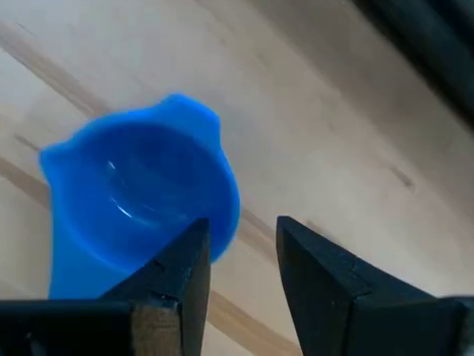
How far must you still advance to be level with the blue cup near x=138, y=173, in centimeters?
2.6
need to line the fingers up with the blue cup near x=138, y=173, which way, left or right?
left
